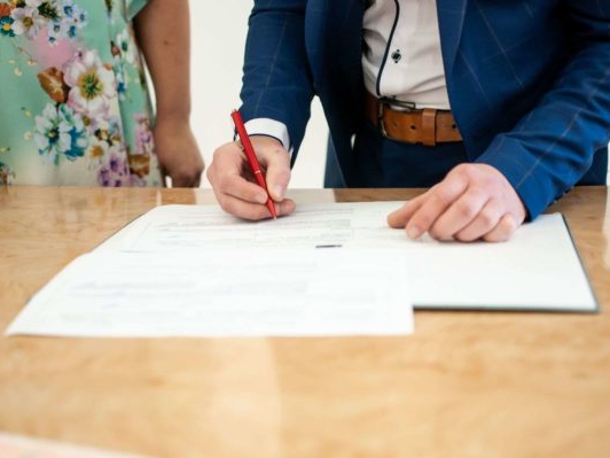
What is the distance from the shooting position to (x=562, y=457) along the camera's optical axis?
39 centimetres

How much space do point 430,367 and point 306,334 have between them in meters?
0.10

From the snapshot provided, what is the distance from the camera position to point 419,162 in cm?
112

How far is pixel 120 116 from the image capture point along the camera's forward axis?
1221 mm

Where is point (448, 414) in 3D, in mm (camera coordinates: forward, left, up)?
(430, -91, -118)

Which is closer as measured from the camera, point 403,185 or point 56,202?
point 56,202

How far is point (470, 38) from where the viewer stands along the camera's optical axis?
0.95 meters

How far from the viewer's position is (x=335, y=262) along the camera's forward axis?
2.15 feet

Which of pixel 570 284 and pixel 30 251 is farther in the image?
pixel 30 251

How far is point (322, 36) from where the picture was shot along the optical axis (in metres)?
1.05

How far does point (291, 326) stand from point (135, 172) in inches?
32.3

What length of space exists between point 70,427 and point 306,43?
0.76 metres

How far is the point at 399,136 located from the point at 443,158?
8 centimetres

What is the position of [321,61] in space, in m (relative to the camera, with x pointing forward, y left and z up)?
(1.07, -0.03, 0.27)

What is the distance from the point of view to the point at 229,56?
8.63 feet

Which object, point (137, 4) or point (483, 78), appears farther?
point (137, 4)

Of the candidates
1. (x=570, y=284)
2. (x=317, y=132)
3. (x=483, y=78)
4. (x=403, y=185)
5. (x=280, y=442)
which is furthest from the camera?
(x=317, y=132)

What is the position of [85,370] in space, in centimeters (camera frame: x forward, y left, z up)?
(51, 16, -11)

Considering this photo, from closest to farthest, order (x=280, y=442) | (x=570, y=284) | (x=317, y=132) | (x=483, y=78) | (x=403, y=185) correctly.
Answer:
1. (x=280, y=442)
2. (x=570, y=284)
3. (x=483, y=78)
4. (x=403, y=185)
5. (x=317, y=132)

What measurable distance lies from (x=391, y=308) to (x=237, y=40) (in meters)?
2.22

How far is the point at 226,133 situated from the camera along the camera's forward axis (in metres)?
2.74

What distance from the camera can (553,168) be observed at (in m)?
0.81
